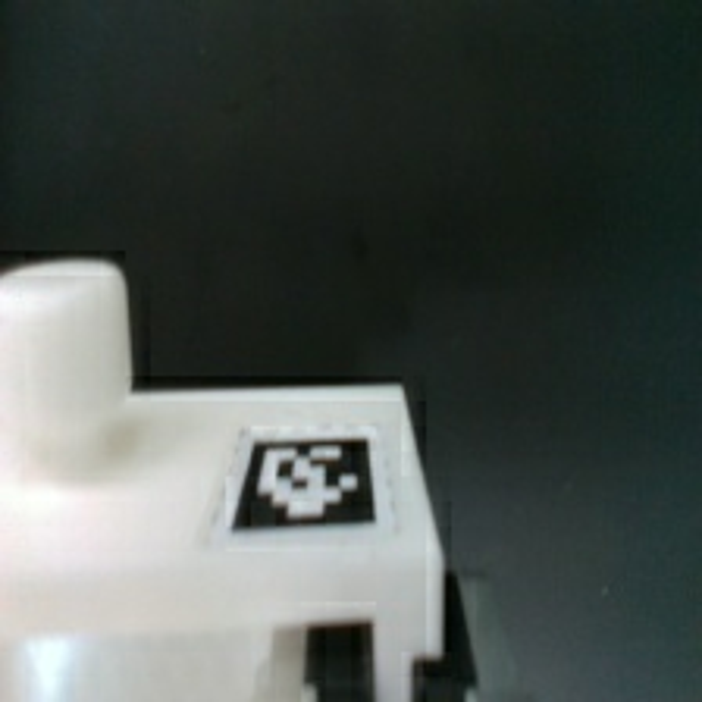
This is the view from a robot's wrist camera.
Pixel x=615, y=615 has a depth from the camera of one hundred thirty-three millimetres.
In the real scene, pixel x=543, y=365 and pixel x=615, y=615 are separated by forty-three millimetres, point to point.
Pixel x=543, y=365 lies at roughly one hundred twenty-nine millimetres from the camera.
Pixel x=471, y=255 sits one hundred twenty-seven millimetres from the camera.
